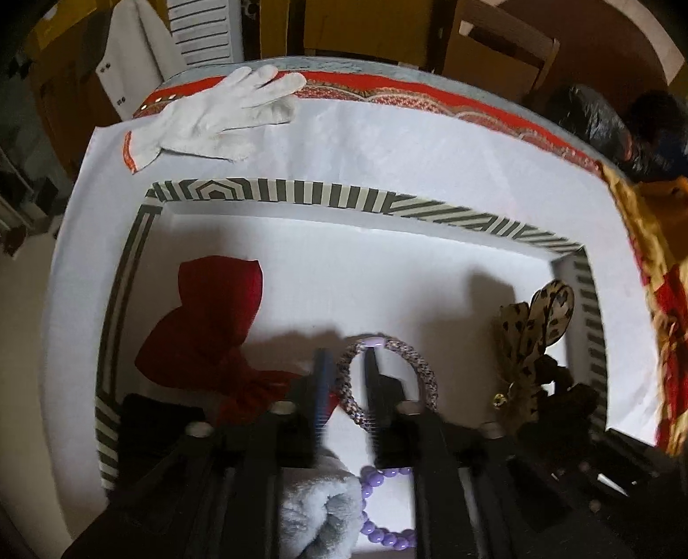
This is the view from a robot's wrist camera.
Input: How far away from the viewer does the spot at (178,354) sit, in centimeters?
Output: 11.2
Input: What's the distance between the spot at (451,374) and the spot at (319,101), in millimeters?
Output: 266
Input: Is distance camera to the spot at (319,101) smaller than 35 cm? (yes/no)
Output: Yes
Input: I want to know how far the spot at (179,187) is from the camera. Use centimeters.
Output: 13.5
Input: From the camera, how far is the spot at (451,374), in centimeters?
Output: 14.8
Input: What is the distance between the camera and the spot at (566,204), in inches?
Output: 9.5
